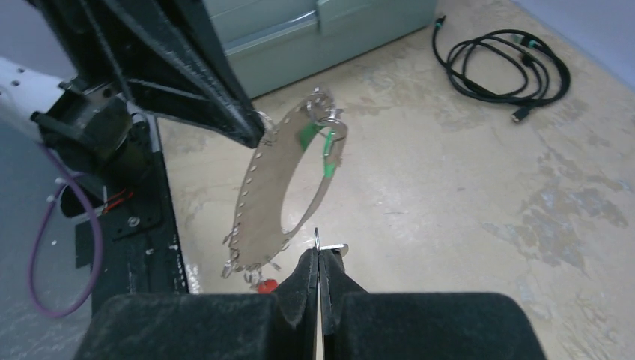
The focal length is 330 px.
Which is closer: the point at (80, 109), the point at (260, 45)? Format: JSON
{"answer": "point at (80, 109)"}

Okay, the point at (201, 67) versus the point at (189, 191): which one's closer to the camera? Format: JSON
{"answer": "point at (201, 67)"}

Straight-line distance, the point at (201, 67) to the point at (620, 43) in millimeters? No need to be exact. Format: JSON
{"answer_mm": 666}

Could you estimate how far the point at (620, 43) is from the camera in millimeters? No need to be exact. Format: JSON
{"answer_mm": 519}

